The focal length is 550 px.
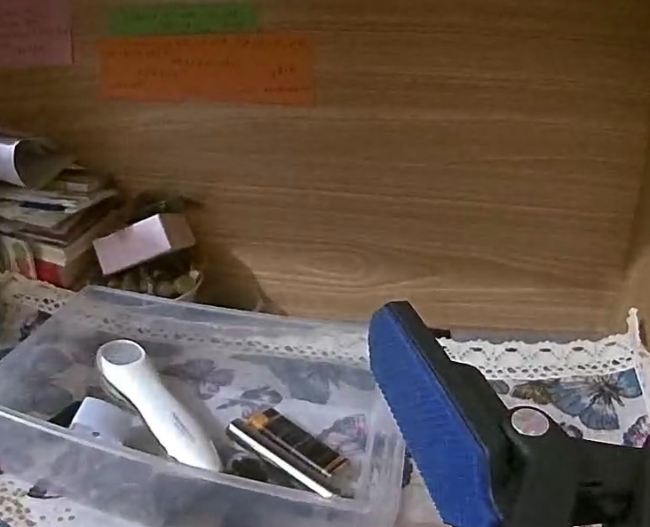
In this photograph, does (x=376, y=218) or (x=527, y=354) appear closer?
(x=527, y=354)

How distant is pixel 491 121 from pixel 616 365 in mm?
241

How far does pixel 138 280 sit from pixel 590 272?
436 millimetres

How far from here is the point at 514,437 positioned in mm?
82

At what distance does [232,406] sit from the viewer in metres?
0.414

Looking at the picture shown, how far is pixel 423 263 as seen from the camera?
20.55 inches

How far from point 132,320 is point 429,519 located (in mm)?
290

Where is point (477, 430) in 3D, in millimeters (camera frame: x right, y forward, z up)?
(25, 84, -27)

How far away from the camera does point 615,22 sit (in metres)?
0.397

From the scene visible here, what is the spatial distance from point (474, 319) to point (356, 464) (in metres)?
0.225

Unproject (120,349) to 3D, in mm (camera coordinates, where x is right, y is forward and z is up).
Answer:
(-156, 406, -71)

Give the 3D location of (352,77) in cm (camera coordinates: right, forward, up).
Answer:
(2.7, 45.3, 15.7)

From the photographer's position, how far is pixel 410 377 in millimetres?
105

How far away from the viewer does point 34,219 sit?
417 mm

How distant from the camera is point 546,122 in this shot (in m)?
0.448

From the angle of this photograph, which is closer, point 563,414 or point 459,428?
point 459,428

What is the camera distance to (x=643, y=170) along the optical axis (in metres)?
0.449

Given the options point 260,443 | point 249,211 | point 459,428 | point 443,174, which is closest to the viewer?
point 459,428

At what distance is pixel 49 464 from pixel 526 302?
440 millimetres

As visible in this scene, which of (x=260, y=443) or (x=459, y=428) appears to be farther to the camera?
(x=260, y=443)

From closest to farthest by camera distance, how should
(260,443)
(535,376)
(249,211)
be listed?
1. (260,443)
2. (535,376)
3. (249,211)

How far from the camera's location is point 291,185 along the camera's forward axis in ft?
1.657

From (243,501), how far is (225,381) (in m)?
0.181
